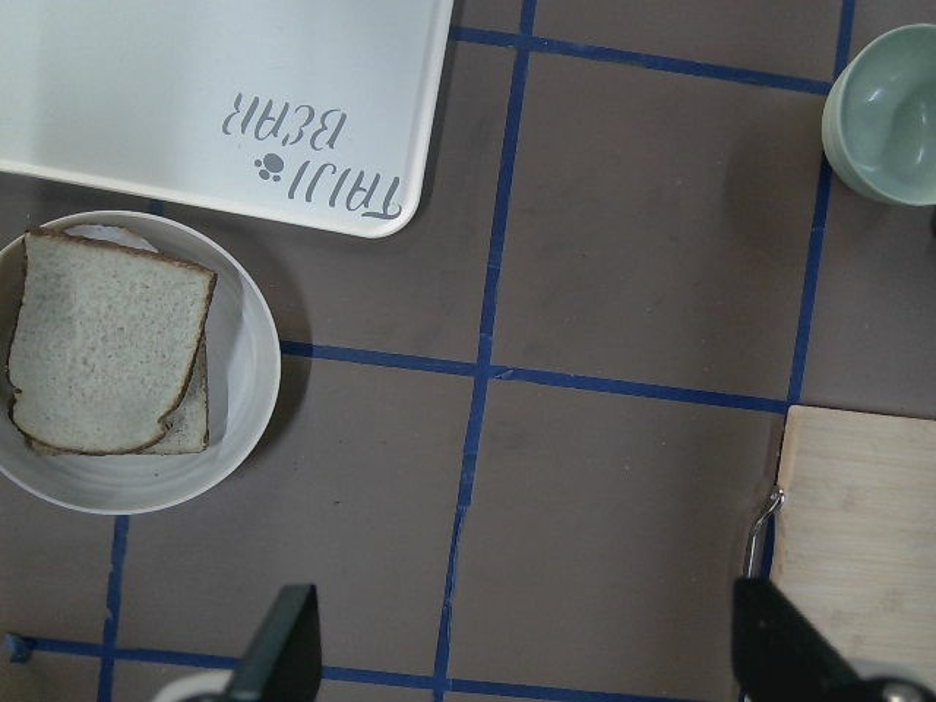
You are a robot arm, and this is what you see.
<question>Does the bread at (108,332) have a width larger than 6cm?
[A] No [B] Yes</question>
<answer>[B]</answer>
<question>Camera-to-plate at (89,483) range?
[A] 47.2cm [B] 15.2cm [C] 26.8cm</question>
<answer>[A]</answer>
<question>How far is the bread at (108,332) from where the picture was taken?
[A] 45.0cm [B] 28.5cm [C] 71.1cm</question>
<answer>[A]</answer>
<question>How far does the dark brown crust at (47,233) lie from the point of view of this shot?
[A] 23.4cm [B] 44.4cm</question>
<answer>[B]</answer>
